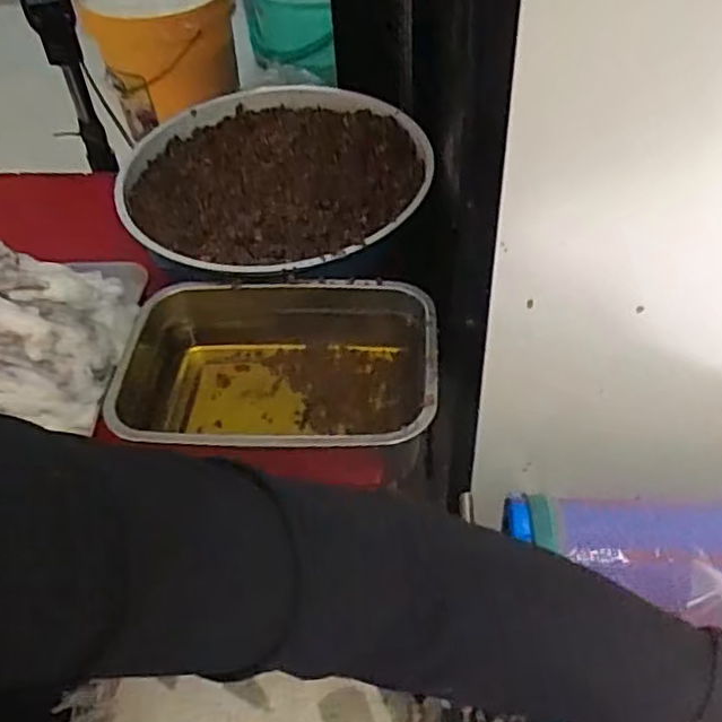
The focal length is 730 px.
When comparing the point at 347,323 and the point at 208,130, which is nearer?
the point at 347,323

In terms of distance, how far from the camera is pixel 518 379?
51.0cm

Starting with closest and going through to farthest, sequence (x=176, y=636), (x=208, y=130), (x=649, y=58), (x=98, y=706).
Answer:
(x=176, y=636), (x=649, y=58), (x=98, y=706), (x=208, y=130)

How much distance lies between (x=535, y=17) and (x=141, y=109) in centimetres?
124.6

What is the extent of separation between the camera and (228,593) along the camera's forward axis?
280mm

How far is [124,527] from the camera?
265 mm

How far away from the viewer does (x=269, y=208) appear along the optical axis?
64.4 centimetres

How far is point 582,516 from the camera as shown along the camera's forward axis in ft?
1.510

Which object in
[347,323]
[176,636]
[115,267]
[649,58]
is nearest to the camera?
[176,636]

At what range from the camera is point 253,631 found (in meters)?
0.285

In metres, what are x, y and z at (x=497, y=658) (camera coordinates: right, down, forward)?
(0.059, 0.129, 0.311)

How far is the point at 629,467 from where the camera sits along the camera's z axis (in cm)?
58.2

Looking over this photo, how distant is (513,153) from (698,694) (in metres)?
0.271

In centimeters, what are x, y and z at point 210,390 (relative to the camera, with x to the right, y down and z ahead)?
(-11.0, 2.2, 53.5)

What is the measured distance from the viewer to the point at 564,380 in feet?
1.674

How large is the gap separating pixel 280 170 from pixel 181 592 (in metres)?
0.459

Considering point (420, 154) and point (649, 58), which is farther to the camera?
point (420, 154)

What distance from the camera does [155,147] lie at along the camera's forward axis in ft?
2.176

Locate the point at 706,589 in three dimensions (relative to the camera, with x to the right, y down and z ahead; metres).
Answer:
(0.178, 0.118, 0.367)

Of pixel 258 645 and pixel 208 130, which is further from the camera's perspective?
pixel 208 130

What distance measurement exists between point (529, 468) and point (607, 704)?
280mm

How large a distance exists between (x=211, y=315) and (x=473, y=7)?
1.511ft
